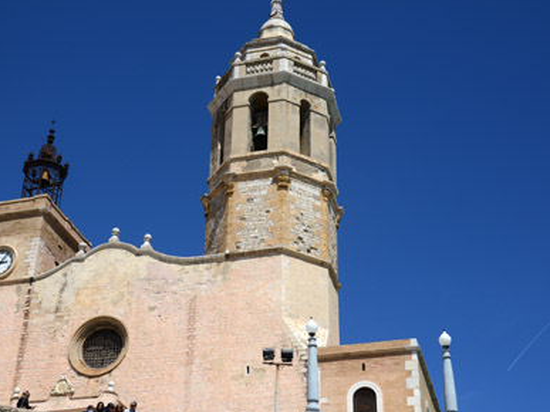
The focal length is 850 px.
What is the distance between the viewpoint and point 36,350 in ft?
87.1

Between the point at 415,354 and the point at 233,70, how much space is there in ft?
43.5

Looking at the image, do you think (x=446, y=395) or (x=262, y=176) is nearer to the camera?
(x=446, y=395)

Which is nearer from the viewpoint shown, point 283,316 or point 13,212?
point 283,316

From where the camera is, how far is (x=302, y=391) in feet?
77.3

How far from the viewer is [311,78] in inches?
1233

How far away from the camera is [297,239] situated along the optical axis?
27.1m

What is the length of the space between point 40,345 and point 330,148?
12.1 meters

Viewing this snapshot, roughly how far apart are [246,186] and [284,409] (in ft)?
26.4

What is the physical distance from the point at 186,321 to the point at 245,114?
8.27 metres

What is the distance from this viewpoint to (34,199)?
29.9 metres

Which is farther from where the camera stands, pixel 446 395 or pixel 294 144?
pixel 294 144

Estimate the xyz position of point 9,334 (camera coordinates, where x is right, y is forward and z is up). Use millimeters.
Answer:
(-8517, 27070, -4120)

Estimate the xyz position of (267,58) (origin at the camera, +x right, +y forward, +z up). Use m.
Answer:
(-0.26, 31.10, 5.36)

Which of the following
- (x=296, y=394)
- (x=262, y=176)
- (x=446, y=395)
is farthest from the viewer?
(x=262, y=176)

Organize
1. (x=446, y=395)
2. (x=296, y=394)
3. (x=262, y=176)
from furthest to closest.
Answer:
(x=262, y=176) > (x=296, y=394) > (x=446, y=395)

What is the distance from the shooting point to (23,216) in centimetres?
2975

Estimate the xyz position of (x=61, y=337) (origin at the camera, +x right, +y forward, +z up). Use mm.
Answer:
(-6680, 26487, -4117)

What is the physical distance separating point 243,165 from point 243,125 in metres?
1.80

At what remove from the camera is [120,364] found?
2559 centimetres

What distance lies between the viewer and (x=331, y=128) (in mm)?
31832

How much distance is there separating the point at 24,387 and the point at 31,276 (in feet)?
12.8

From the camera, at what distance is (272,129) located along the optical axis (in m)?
29.3
